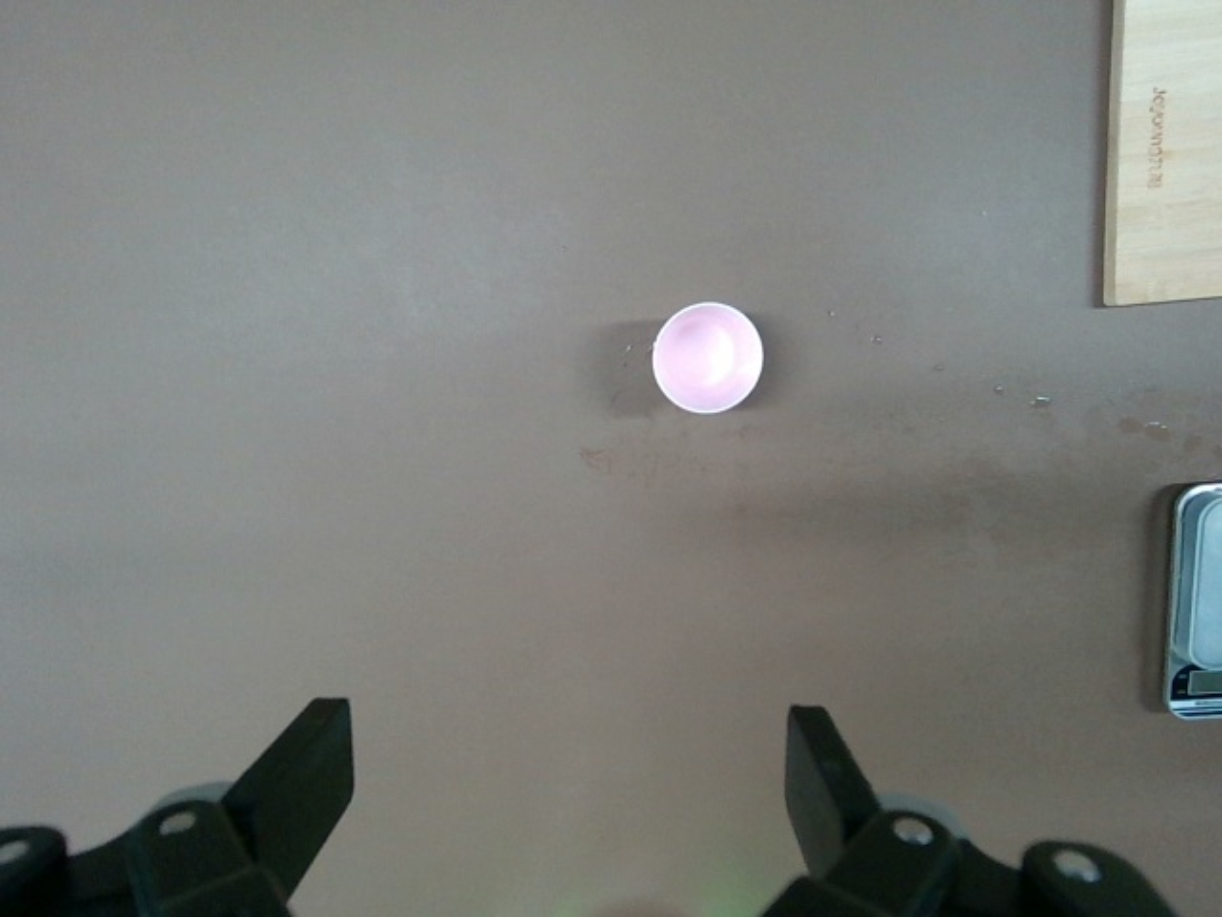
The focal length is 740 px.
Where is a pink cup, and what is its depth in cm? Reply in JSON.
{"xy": [711, 348], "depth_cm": 56.8}
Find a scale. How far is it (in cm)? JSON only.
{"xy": [1194, 616], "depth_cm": 58.8}
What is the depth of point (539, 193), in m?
0.58
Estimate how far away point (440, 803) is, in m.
0.68
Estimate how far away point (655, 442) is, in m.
0.61
